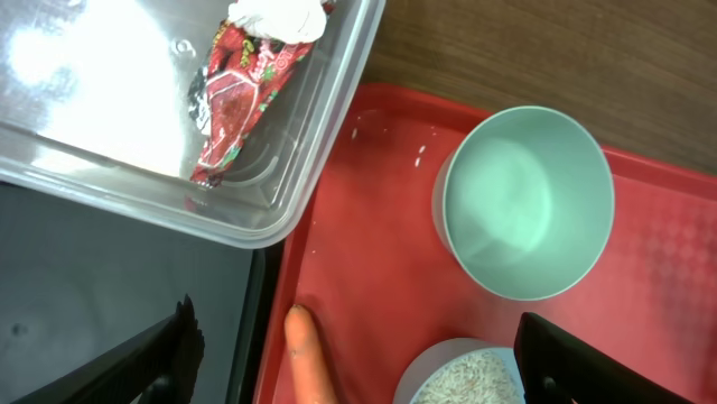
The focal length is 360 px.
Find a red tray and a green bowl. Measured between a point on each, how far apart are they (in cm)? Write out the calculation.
Red tray: at (372, 273), depth ≈ 25.3 cm
Green bowl: at (523, 194), depth ≈ 27.3 cm
Gap in the image plane ≈ 12.7 cm
Depth gap = 27.3 - 25.3 = 2.0 cm
Straight-line distance = sqrt(gap in the image plane^2 + depth gap^2) = sqrt(12.7^2 + 2.0^2) = 12.9 cm
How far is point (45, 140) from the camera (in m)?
0.214
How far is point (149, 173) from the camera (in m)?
0.223
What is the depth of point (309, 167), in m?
0.137
